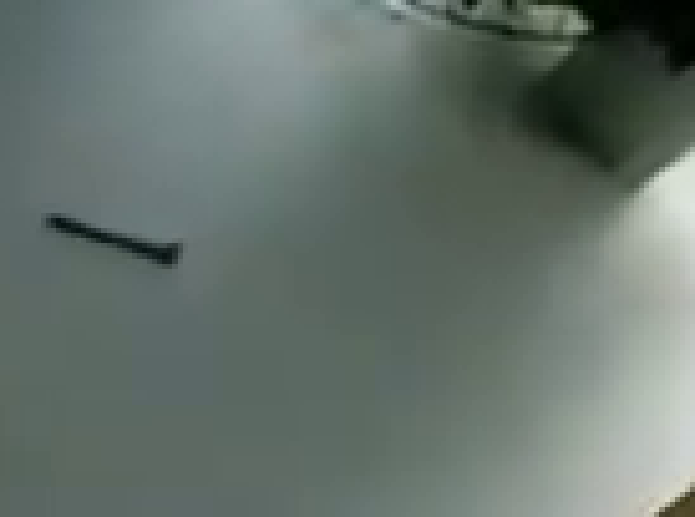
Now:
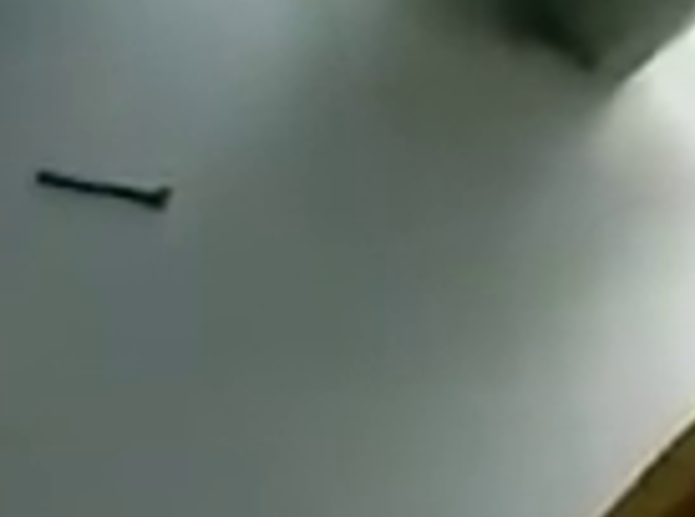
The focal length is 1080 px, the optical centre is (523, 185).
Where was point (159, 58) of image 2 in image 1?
[183, 115]
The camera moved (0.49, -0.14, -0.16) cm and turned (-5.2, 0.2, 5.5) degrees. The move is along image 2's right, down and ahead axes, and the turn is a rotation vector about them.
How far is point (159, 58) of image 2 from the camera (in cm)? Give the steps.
Same point in image 1: (183, 115)
Lens distortion: too large to triangulate
Estimated depth ≈ 42.6 cm
